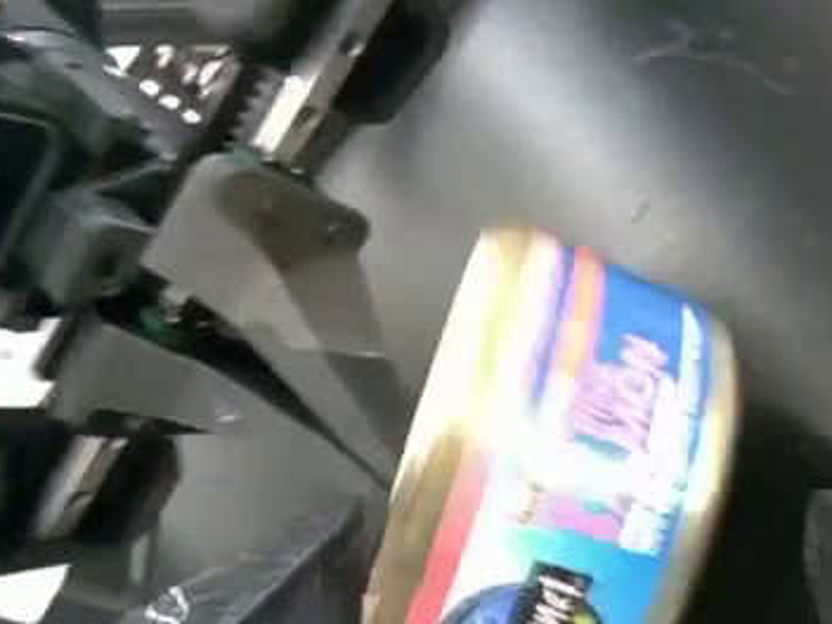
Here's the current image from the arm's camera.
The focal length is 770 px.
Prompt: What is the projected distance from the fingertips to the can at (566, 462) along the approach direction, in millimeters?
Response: That'd be 10 millimeters.

